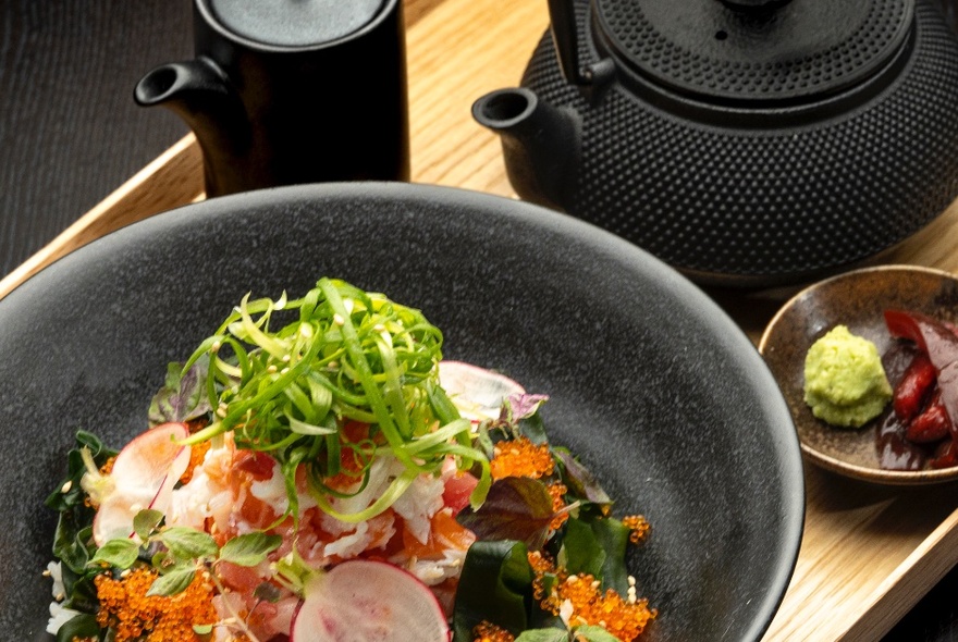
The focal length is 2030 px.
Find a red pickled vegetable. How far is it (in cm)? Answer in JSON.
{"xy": [913, 387], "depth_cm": 62.5}
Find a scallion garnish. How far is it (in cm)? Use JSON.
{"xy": [334, 390], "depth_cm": 51.7}
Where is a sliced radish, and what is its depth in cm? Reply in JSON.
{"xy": [142, 480], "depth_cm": 56.7}
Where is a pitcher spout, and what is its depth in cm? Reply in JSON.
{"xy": [201, 111], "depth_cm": 63.4}
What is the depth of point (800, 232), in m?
0.651
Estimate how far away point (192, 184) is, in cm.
71.3
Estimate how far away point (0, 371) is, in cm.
57.0
